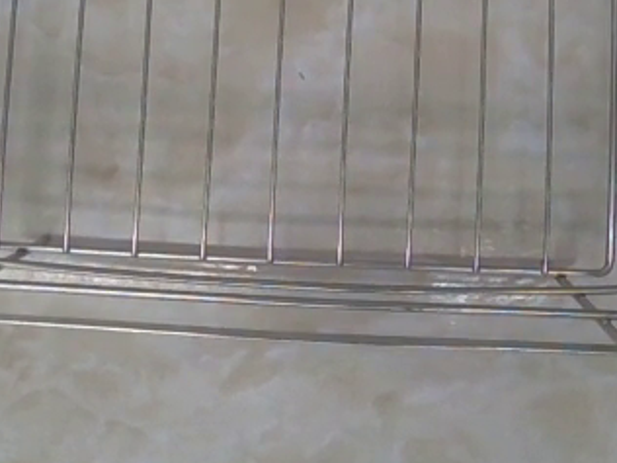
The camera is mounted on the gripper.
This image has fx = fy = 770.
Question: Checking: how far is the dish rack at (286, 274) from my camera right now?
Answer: 0.363 meters

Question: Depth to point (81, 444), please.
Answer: 0.370 meters

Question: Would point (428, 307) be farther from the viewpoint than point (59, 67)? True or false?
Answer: false

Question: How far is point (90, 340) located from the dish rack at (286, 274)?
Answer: 0.096 meters

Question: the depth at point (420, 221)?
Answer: 0.359 meters

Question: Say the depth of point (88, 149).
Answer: 0.365 meters

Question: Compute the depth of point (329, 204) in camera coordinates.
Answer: 0.361 meters

